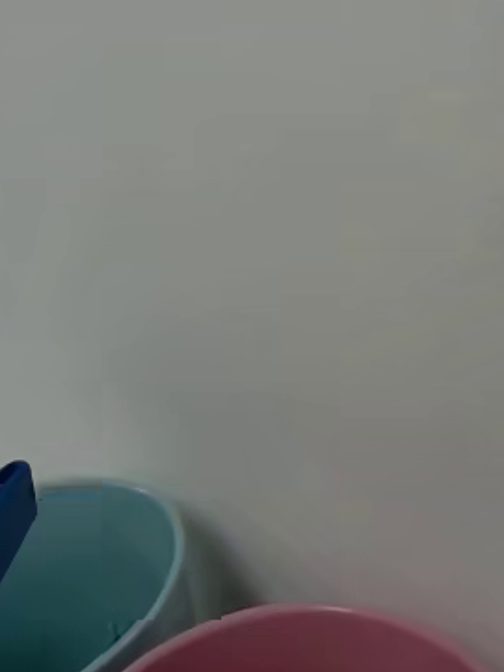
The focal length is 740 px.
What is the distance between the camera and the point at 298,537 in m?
0.35

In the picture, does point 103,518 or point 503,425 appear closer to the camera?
point 503,425

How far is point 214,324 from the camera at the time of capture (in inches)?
13.38

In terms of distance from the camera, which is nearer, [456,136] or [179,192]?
[456,136]

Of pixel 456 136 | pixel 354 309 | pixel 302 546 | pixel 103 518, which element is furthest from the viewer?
pixel 103 518

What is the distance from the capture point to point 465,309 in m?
0.24

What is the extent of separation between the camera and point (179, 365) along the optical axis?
37.3cm

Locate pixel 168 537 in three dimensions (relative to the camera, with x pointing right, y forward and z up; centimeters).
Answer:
(-4.2, 38.8, -10.2)

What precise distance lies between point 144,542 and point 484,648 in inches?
7.52

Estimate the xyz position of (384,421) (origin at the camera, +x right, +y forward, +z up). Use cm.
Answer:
(5.1, 28.4, -3.3)

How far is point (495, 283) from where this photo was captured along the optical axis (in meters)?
0.23

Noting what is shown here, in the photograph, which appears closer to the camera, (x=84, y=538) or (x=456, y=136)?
(x=456, y=136)

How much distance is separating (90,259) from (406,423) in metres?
0.20

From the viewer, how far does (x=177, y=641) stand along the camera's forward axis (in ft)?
0.99

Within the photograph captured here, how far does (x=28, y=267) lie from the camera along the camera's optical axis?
453 mm

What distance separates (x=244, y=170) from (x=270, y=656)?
0.20m

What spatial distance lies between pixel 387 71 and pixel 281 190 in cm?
6.8

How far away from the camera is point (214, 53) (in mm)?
275

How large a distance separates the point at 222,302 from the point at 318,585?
142 millimetres

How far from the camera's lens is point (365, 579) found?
0.33 meters

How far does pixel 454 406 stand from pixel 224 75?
0.15 metres

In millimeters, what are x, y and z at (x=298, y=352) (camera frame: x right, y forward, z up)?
(20, 306, -6)

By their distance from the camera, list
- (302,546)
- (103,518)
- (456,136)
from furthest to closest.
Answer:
(103,518) → (302,546) → (456,136)
